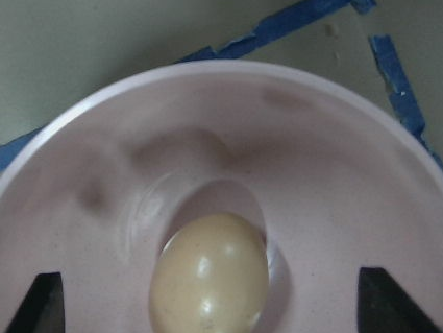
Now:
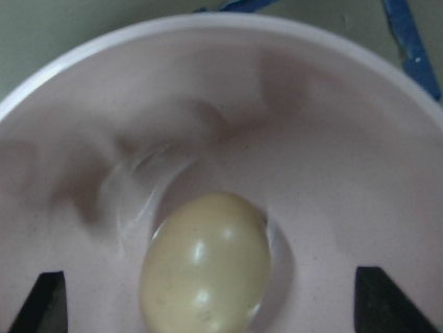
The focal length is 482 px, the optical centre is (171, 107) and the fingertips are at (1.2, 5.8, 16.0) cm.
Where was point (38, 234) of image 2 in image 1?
[58, 250]
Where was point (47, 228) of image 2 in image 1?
[66, 244]
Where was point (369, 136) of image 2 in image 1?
[358, 163]
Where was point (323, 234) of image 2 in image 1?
[319, 252]
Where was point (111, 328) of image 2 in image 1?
out of view
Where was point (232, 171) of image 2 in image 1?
[235, 194]
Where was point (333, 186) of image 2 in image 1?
[327, 208]
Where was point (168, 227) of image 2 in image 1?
[175, 243]
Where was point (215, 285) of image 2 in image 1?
[217, 296]
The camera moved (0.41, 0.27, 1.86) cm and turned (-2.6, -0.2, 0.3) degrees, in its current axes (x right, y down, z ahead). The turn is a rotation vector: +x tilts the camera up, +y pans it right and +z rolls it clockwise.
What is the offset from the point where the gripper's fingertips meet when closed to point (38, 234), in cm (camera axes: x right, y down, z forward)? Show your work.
Same point in image 1: (58, 250)
Lens distortion: small
With the camera's turn undone = (58, 250) rotated by (2.6, 0.2, -0.3) degrees = (62, 227)
Disparity in x = 62 - 38 = 24 px
Pixels from centre = 62 - 171 = -109 px
Depth = (focal length * move right - pixels from centre * move ahead) / disparity = (482 * 0.41 - (-109) * 1.86) / 24 = (197.62 - (-202.74)) / 24 = 400.36 / 24 = 16.7 cm
Right of the camera = (x - centre x) * depth / focal length = (38 - 171) * 16.7 / 482 = -4.6 cm
Down from the camera = (y - centre y) * depth / focal length = (234 - 107) * 16.7 / 482 = 4.4 cm
Offset = (right, down, depth) - fingertips = (-4.6, 4.4, 16.7) - (1.2, 5.8, 16.0) = (-5.8, -1.4, 0.7) cm
Would the fingertips close on that exact spot? no
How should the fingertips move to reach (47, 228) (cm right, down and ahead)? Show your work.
Same point in image 1: (66, 244)
Lens distortion: small
With the camera's turn undone = (66, 244) rotated by (2.6, 0.2, -0.3) degrees = (70, 221)
Disparity in x = 70 - 47 = 23 px
Pixels from centre = 70 - 171 = -101 px
Depth = (focal length * move right - pixels from centre * move ahead) / disparity = (482 * 0.41 - (-101) * 1.86) / 23 = (197.62 - (-187.86)) / 23 = 385.48 / 23 = 16.8 cm
Right of the camera = (x - centre x) * depth / focal length = (47 - 171) * 16.8 / 482 = -4.3 cm
Down from the camera = (y - centre y) * depth / focal length = (228 - 107) * 16.8 / 482 = 4.2 cm
Offset = (right, down, depth) - fingertips = (-4.3, 4.2, 16.8) - (1.2, 5.8, 16.0) = (-5.5, -1.6, 0.8) cm
Would the fingertips close on that exact spot? no
